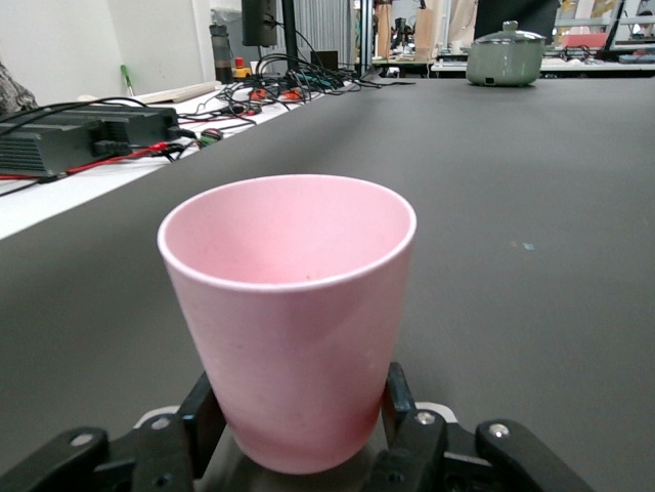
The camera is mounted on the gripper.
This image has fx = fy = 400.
**Do you know how wide the pink cup at (288, 267) is? (Unit: inches) Just the number.**
2.3

**Okay, and how long is the pink cup at (288, 267)? (Unit: inches) Just the number.**
3.8

